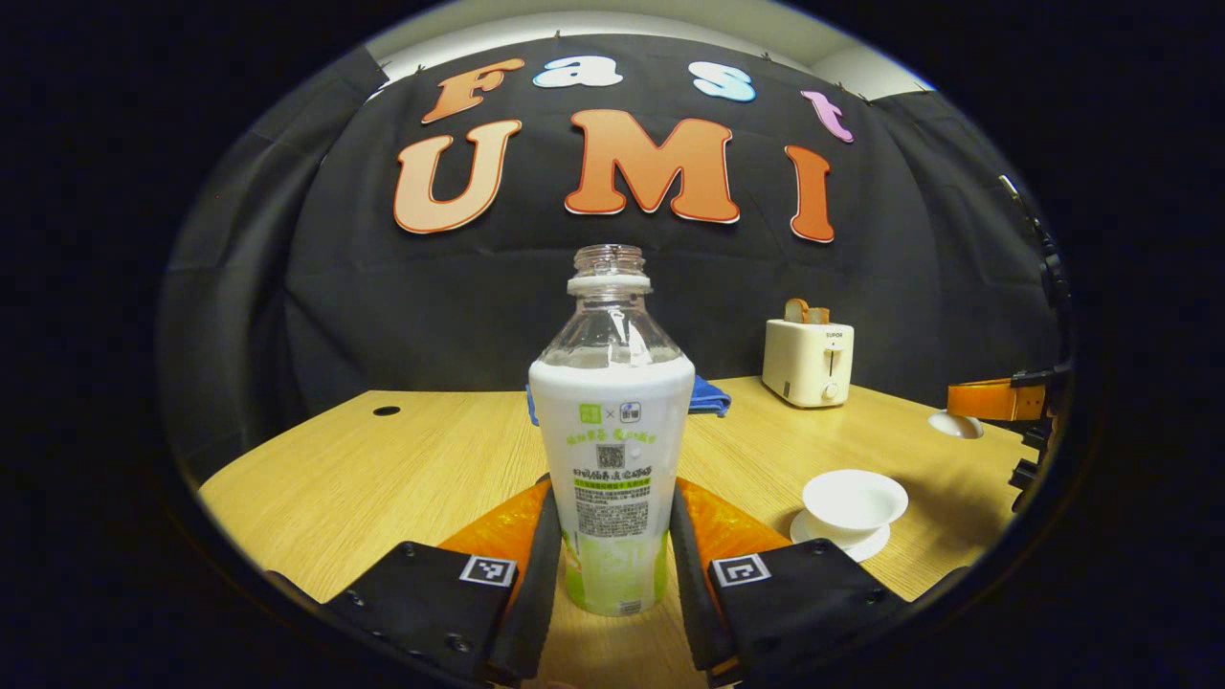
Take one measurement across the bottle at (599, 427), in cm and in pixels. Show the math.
True size ≈ 4.8 cm
Endpoints: (538, 419), (680, 439)
Apparent size = √((680 − 538)² + (439 − 419)²) = 143 px
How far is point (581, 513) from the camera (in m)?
0.099
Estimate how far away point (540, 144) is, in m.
0.529
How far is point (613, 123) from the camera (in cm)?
53.3
